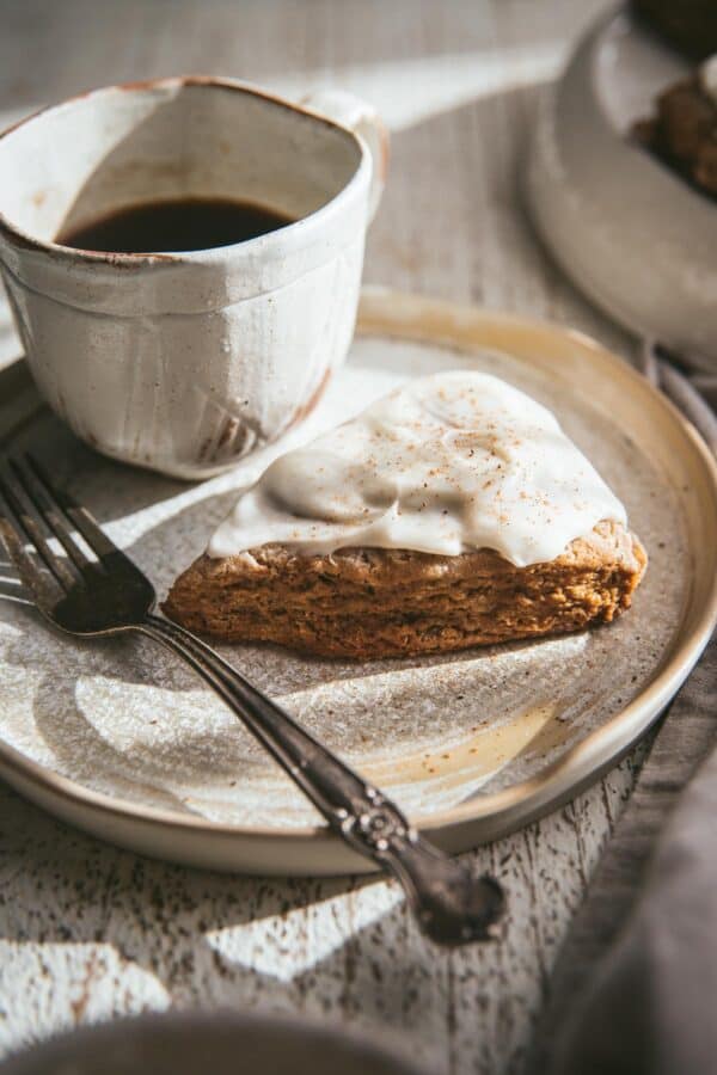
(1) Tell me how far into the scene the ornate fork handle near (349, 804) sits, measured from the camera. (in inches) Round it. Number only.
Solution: 14
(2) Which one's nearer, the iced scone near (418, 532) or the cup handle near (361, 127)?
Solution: iced scone
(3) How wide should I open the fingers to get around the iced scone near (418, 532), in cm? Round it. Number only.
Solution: 6
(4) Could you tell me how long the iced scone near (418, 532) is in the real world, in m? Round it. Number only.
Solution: 0.11
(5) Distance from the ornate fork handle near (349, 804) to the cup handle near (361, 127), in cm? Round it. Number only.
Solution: 21
